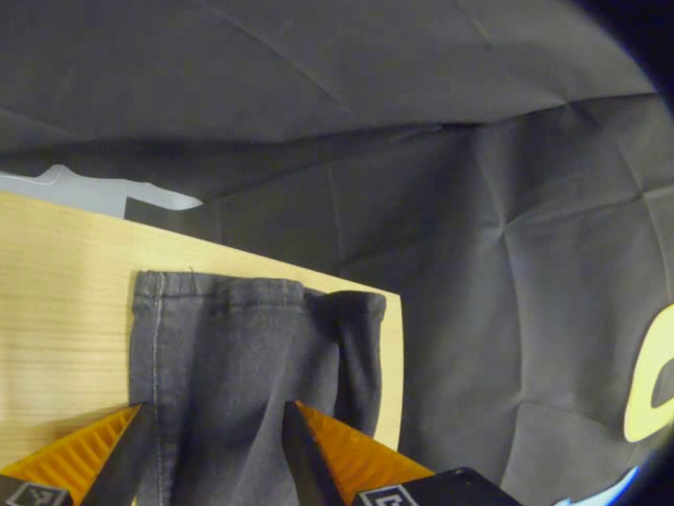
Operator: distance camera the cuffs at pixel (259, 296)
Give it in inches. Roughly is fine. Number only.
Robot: 6
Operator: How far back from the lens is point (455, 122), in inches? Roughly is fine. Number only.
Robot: 32
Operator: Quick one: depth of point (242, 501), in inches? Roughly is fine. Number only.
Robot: 5
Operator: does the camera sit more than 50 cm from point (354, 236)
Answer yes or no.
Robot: yes
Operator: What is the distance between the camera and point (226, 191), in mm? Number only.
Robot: 1116
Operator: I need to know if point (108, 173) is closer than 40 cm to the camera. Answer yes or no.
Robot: no
